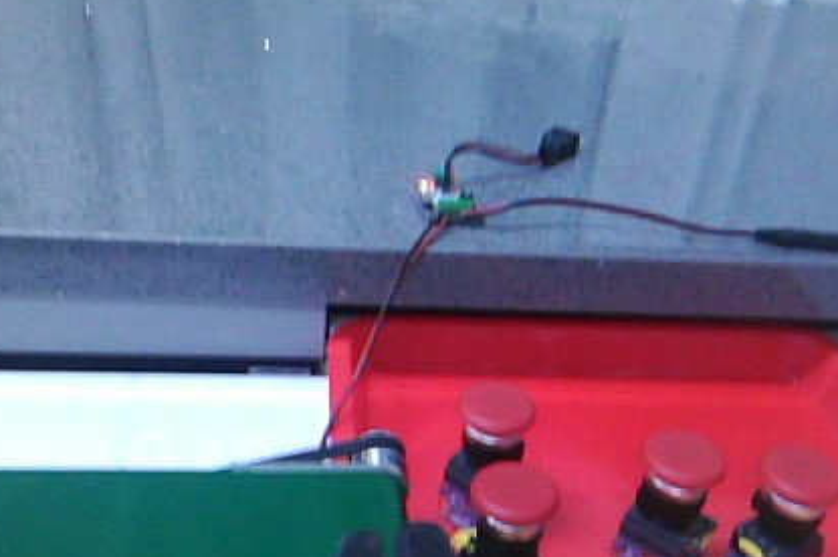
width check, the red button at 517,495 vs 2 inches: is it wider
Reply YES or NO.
NO
